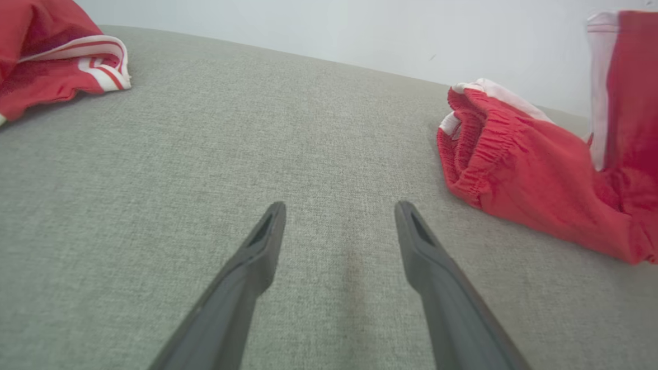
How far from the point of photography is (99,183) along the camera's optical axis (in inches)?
6.12

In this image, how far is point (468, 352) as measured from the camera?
2.13 inches

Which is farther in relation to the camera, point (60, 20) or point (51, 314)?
point (60, 20)

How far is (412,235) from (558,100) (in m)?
0.775

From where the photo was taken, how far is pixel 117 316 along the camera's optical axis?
0.113m

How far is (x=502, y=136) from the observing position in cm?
16.6

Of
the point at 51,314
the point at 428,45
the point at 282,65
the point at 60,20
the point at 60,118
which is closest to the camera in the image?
the point at 51,314

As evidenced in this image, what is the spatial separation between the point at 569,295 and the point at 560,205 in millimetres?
59

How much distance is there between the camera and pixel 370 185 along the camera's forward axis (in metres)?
0.191

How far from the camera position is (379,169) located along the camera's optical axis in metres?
0.205

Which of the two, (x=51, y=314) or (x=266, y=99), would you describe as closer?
(x=51, y=314)

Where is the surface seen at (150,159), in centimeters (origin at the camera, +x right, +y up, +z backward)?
(-11.3, 1.7, -17.4)

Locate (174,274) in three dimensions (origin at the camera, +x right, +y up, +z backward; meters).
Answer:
(-0.075, -0.044, -0.129)

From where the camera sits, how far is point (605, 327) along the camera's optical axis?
0.150 metres

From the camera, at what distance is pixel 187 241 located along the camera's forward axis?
5.55 inches

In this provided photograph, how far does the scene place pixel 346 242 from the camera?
0.514ft

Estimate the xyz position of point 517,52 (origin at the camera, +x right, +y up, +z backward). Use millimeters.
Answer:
(395, 278, -557)

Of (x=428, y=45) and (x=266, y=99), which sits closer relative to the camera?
(x=266, y=99)

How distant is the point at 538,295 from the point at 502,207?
6.1cm

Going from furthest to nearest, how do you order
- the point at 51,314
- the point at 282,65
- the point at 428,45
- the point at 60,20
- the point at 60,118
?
the point at 428,45 > the point at 282,65 > the point at 60,20 > the point at 60,118 > the point at 51,314

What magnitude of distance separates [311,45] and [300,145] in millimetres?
415

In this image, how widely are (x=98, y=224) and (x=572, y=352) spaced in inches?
10.64

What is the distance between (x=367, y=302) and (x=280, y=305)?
45 mm
